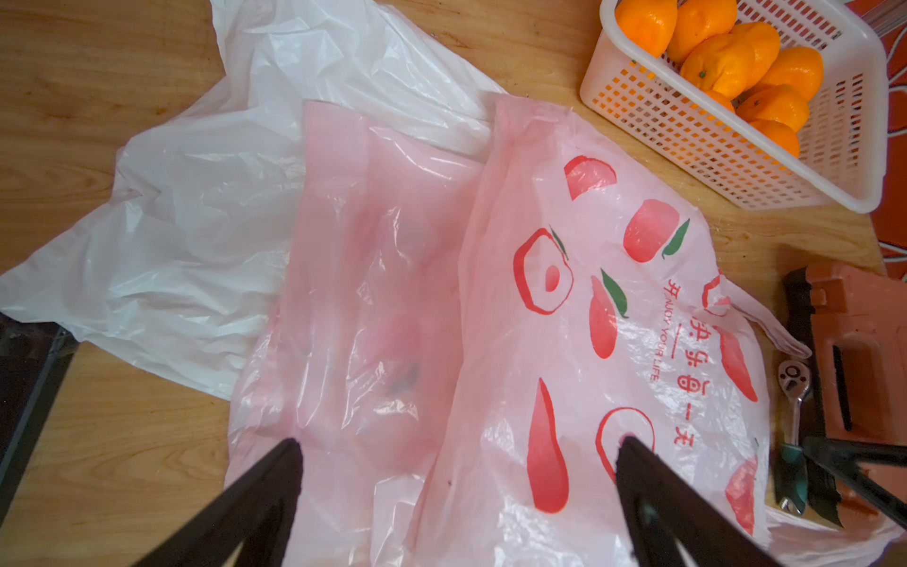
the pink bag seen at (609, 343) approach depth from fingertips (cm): 11
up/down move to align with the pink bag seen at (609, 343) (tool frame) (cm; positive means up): -5
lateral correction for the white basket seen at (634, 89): right
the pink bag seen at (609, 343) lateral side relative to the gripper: right
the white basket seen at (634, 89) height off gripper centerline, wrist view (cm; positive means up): 10
